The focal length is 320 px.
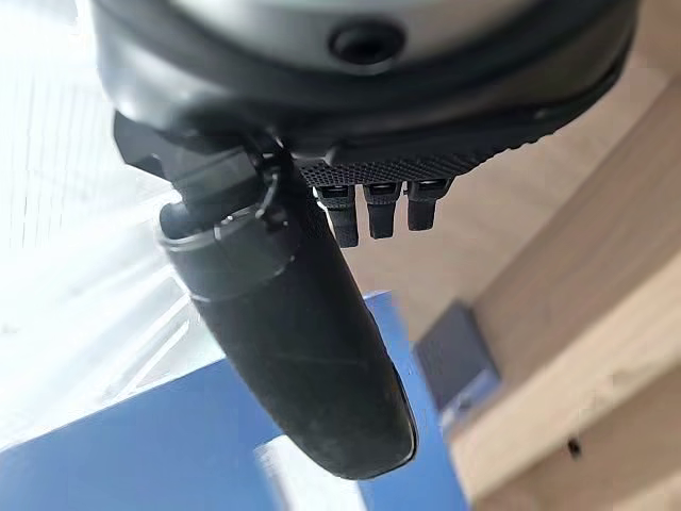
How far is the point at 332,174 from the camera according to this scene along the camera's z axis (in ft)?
0.267

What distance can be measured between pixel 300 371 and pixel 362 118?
51 millimetres

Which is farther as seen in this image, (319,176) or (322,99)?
(319,176)

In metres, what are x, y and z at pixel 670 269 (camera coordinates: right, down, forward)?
(0.289, 0.004, 0.275)

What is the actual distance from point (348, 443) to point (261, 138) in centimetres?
7.6

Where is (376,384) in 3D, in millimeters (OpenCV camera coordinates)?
(9, 31, 82)

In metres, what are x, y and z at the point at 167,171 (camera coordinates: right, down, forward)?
(-0.030, -0.016, 0.055)

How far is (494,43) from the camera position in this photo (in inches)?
1.66

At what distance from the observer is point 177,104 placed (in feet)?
0.159

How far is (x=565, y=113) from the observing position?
0.174 feet

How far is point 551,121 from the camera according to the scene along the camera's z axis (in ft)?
0.178

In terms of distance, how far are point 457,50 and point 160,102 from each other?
0.143 ft

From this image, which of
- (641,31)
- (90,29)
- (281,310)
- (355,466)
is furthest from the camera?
(641,31)

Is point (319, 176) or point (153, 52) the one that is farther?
point (319, 176)

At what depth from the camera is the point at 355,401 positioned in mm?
79

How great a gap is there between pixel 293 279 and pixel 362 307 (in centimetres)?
2.4

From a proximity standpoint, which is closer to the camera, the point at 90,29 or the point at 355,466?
the point at 90,29

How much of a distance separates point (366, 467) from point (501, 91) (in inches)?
3.79

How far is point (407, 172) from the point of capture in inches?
3.33

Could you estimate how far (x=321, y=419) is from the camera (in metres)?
0.077

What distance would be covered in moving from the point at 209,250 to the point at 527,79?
0.057 meters

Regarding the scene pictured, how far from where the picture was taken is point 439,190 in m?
0.119

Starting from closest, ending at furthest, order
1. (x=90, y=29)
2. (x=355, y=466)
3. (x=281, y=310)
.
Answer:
(x=90, y=29) < (x=281, y=310) < (x=355, y=466)
